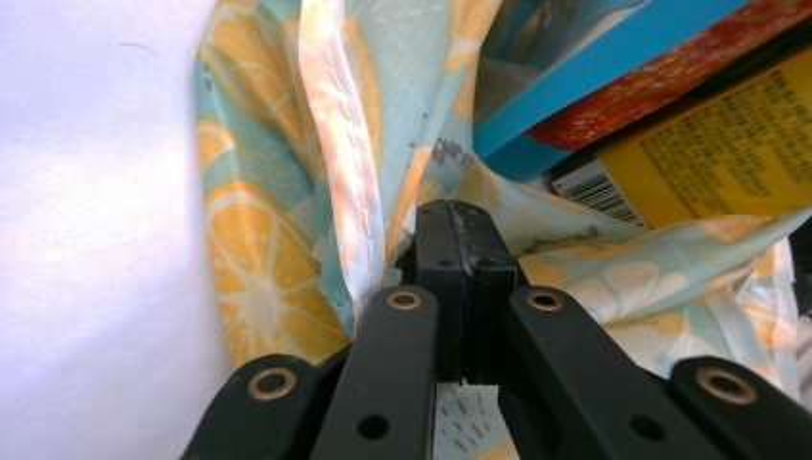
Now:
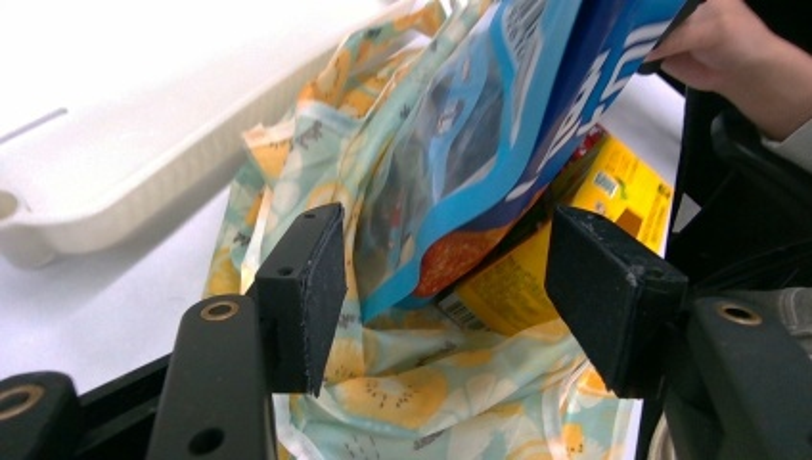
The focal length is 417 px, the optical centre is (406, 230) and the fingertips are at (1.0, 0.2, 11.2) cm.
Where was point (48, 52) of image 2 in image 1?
out of view
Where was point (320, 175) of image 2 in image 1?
out of view
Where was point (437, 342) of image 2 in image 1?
[579, 220]
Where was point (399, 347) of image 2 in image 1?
[527, 211]
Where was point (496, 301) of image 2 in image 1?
[686, 171]
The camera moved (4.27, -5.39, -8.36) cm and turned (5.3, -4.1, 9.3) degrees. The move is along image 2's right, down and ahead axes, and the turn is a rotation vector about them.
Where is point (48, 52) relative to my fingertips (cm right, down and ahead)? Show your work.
In image 1: out of view, so can't triangulate
Depth ≈ 21.4 cm
Right of the camera = (x − centre x) × depth / focal length = (48 − 406) × 21.4 / 417 = -18.4 cm
Down from the camera = (y − centre y) × depth / focal length = (52 − 230) × 21.4 / 417 = -9.1 cm
Offset = (right, down, depth) − fingertips = (-18.4, -9.1, 21.4) − (1.0, 0.2, 11.2) = (-19.4, -9.3, 10.2) cm
Between the fingers? no
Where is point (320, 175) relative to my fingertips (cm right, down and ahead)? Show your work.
In image 1: out of view, so can't triangulate
Depth ≈ 17.0 cm
Right of the camera = (x − centre x) × depth / focal length = (320 − 406) × 17.0 / 417 = -3.5 cm
Down from the camera = (y − centre y) × depth / focal length = (175 − 230) × 17.0 / 417 = -2.2 cm
Offset = (right, down, depth) − fingertips = (-3.5, -2.2, 17.0) − (1.0, 0.2, 11.2) = (-4.5, -2.4, 5.8) cm
Between the fingers? no
